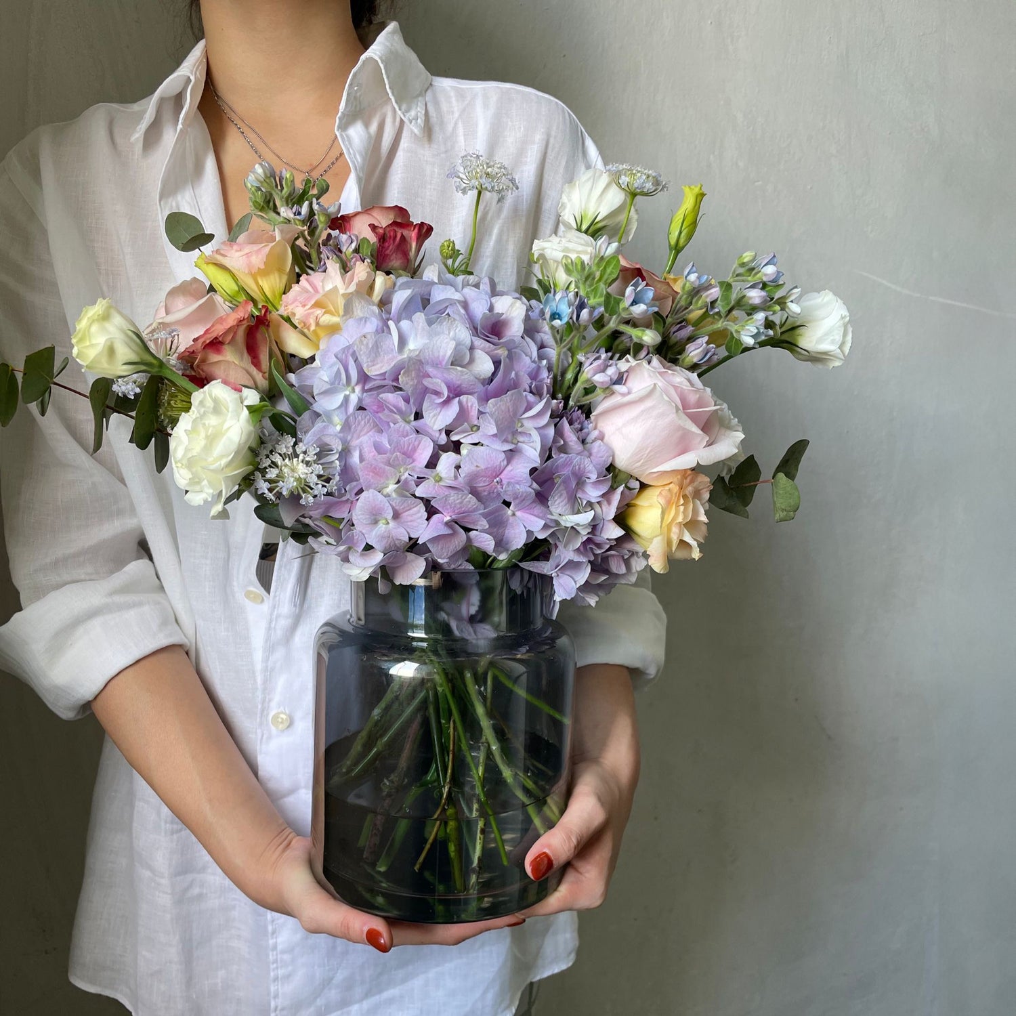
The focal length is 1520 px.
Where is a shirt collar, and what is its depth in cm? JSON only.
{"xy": [355, 97], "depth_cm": 106.7}
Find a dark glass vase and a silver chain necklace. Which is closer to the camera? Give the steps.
Dark glass vase: at (442, 744), depth ≈ 86.3 cm
Silver chain necklace: at (278, 156), depth ≈ 111.0 cm
Compare the depths: 86.3 < 111.0
Answer: dark glass vase
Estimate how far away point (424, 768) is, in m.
0.866
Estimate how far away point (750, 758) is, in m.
1.498
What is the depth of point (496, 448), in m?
0.791
